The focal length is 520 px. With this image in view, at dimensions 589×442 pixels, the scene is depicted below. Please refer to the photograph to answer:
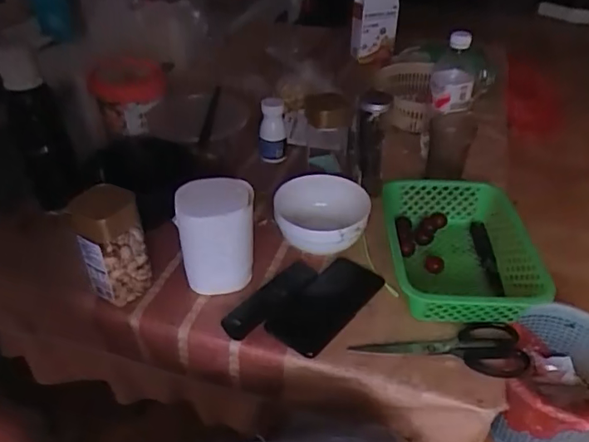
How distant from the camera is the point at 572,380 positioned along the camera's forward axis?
3.053ft

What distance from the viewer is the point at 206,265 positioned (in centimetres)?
63.9

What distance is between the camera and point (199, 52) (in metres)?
1.21

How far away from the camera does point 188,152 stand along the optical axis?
0.84 meters

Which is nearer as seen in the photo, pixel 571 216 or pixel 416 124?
pixel 416 124

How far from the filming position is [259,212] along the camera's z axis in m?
0.85

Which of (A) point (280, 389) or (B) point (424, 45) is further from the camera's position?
(B) point (424, 45)

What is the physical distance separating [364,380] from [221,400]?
21.5 centimetres

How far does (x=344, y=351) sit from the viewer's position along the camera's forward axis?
1.983 feet

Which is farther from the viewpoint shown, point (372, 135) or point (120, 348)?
point (372, 135)

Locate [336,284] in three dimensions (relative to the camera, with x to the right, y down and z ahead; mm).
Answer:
(56, 83, 678)

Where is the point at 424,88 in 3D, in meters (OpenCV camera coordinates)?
(0.284, -0.291, 1.133)

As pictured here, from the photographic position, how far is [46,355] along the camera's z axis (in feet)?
2.46

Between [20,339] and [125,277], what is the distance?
0.24m

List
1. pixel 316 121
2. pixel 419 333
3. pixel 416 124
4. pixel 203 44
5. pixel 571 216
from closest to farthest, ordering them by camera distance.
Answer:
pixel 419 333 → pixel 316 121 → pixel 416 124 → pixel 203 44 → pixel 571 216

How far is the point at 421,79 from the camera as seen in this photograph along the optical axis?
1103mm

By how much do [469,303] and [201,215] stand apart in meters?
0.33

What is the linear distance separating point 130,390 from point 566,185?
137.7 centimetres

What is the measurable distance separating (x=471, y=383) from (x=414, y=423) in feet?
0.26

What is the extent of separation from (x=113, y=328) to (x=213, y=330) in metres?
0.15

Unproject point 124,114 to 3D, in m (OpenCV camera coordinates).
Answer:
(-0.297, -0.186, 0.901)

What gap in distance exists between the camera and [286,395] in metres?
0.64

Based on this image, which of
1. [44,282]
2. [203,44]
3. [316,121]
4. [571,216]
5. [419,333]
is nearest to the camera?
[419,333]
